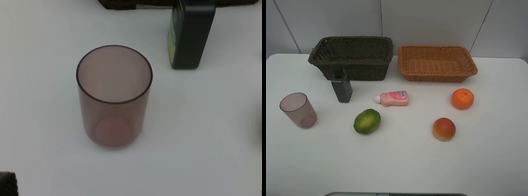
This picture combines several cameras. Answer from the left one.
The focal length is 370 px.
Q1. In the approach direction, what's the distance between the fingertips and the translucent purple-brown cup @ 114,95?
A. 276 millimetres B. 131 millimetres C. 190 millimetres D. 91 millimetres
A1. A.

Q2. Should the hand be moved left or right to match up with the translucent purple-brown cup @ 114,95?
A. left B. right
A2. A.

